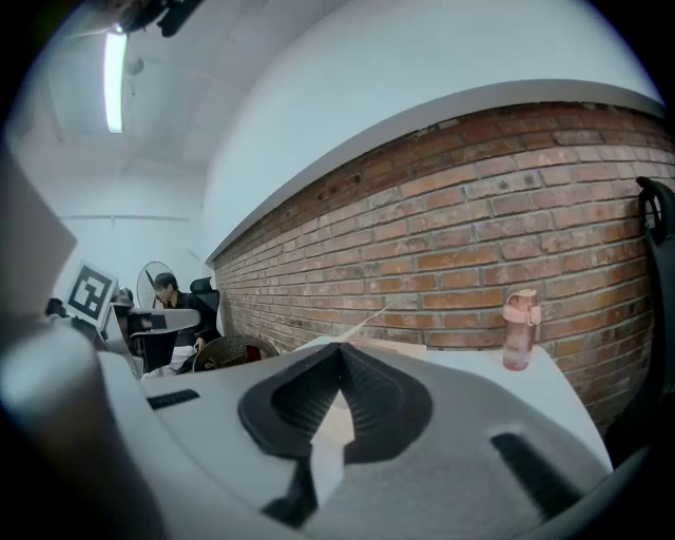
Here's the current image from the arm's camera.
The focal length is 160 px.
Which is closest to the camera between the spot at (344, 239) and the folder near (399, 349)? The folder near (399, 349)
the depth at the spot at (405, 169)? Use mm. 447mm
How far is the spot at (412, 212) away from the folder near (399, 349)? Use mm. 405mm
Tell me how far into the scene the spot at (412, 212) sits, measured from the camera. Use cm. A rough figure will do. 45cm
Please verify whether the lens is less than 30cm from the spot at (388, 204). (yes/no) No
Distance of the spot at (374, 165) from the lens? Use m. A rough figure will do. 0.51m
